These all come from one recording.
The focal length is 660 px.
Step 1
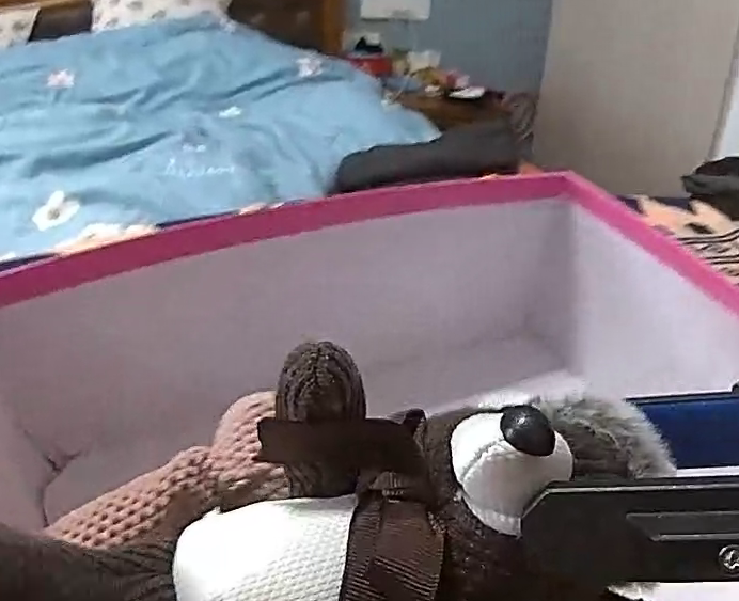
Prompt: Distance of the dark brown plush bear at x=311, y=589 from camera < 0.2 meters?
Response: yes

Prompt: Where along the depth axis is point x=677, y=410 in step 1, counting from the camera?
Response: 0.133 meters

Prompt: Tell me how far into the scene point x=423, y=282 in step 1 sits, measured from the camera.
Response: 0.342 meters

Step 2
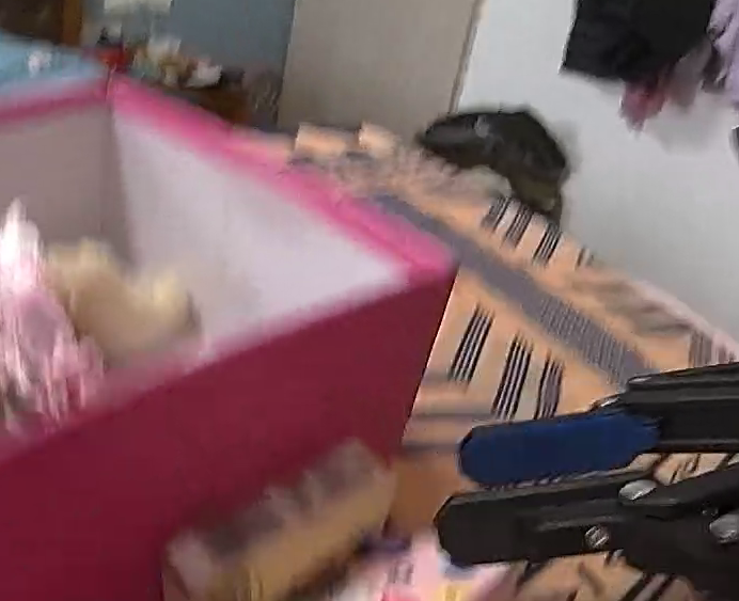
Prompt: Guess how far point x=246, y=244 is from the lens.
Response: 0.281 meters

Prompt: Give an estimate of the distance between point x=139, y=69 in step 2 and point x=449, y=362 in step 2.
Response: 2.001 meters

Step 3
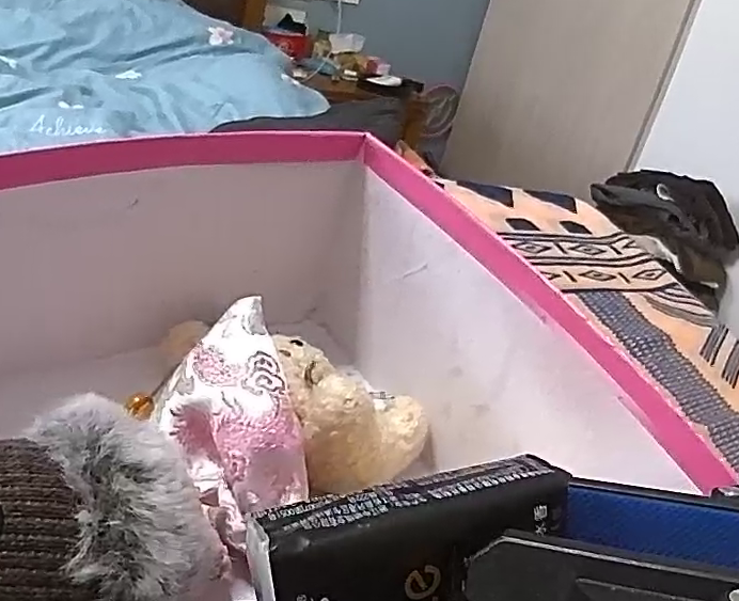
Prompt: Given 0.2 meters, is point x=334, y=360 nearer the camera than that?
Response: no

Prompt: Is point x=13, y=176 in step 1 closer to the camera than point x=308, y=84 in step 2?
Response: yes

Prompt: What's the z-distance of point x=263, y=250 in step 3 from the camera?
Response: 0.295 meters

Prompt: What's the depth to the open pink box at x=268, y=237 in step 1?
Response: 0.295 meters

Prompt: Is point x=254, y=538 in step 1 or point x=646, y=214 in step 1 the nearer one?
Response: point x=254, y=538 in step 1

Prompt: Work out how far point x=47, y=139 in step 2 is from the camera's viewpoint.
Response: 0.314 meters

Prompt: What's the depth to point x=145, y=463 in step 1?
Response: 0.296 meters

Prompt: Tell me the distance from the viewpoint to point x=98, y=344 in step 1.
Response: 0.278 meters

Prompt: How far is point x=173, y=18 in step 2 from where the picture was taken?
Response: 2.113 meters

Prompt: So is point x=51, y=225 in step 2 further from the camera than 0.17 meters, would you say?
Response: yes

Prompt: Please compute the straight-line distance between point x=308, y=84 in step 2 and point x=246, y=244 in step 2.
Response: 2.283 meters

